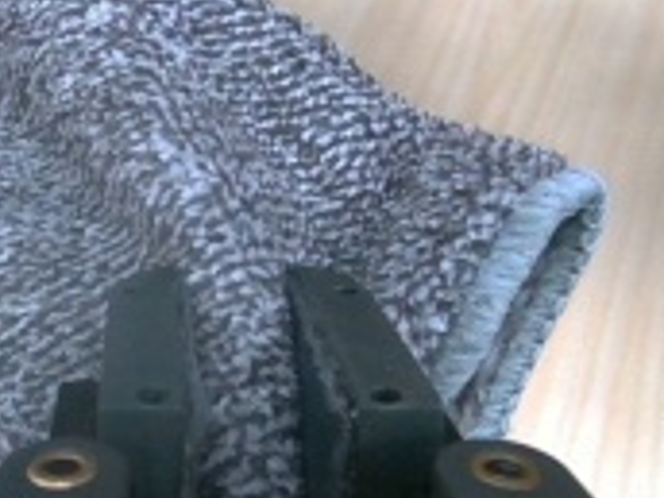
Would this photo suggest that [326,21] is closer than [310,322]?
No

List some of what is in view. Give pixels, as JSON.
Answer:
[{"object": "grey knitted cloth", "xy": [106, 210]}]

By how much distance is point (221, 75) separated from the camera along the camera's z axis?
11.3 cm

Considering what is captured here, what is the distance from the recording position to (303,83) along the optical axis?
114 millimetres

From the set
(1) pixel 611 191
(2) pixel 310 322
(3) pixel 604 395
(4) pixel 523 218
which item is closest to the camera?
(2) pixel 310 322

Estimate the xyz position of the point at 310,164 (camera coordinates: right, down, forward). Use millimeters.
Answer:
(-3, -11, 108)

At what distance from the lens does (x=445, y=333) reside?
10.0 cm

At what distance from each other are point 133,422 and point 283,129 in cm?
5.5

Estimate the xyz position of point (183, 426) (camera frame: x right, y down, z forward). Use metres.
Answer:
(-0.012, 0.014, 0.066)

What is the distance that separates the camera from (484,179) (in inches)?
4.22

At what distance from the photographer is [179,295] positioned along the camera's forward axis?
8.6 centimetres

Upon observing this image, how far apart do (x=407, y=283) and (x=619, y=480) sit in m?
0.11

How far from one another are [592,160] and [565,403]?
0.07 m

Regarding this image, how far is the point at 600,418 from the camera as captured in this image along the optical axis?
0.646 ft

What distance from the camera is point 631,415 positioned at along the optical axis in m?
0.20

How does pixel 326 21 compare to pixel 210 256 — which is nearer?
pixel 210 256

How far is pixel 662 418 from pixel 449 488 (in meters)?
0.15

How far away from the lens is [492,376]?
0.347 ft
